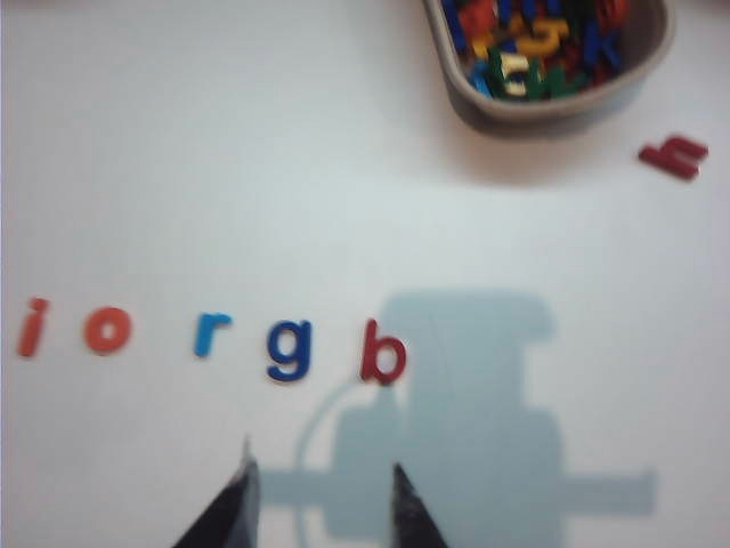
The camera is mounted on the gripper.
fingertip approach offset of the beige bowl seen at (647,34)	0.235 meters
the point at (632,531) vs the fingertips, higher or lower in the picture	lower
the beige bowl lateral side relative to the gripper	right
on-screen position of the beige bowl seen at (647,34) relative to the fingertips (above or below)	above
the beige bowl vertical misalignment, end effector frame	up: 0.046 meters
